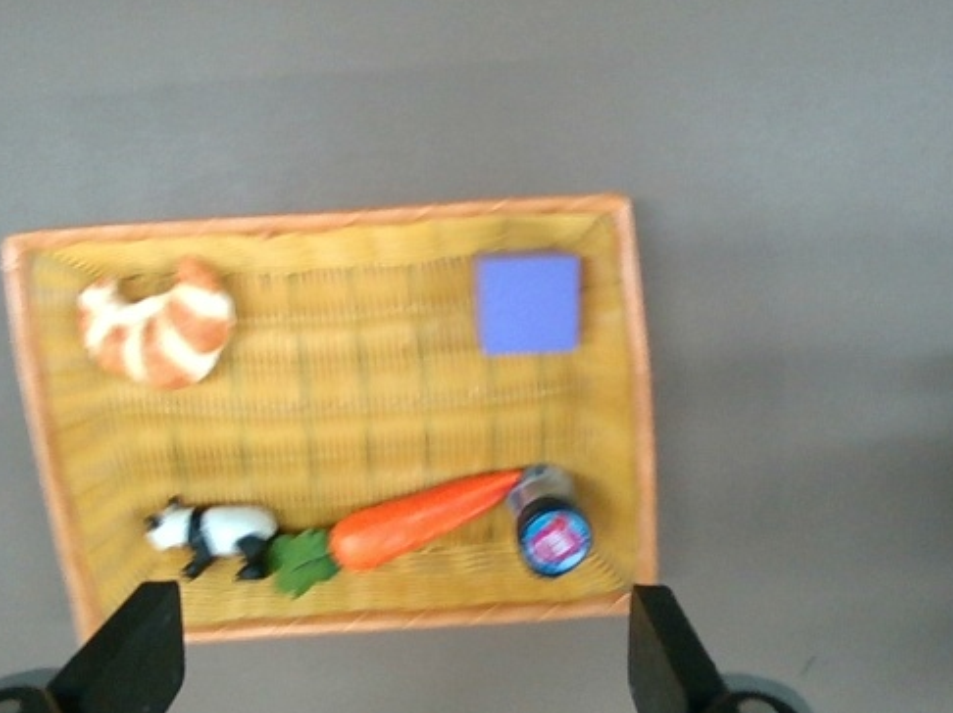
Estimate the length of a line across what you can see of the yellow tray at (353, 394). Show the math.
Physical size ≈ 39.9 cm
Edges: (33, 442), (650, 401)
Size in the image = √((650 − 33)² + (442 − 401)²) = 618 px
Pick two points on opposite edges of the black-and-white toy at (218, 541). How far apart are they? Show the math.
Physical size ≈ 8.5 cm
Edges: (148, 534), (267, 547)
Size in the image = √((267 − 148)² + (547 − 534)²) = 120 px
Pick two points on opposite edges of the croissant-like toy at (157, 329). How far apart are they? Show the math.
Physical size ≈ 10.1 cm
Edges: (86, 349), (232, 309)
Size in the image = √((232 − 86)² + (349 − 309)²) = 151 px
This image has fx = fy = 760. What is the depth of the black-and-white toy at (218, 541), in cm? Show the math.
Depth = focal length × physical size / size in the image = 760 × 8.5 / 120 = 53.8 cm
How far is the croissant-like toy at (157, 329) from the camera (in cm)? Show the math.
Depth = focal length × physical size / size in the image = 760 × 10.1 / 151 = 50.8 cm
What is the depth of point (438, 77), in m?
0.52
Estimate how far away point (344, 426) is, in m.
0.56
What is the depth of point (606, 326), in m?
0.51
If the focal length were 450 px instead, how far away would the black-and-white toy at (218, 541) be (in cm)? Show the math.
Depth = focal length × physical size / size in the image = 450 × 8.5 / 120 = 31.9 cm
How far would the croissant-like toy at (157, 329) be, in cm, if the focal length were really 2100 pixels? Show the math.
Depth = focal length × physical size / size in the image = 2100 × 10.1 / 151 = 140.5 cm
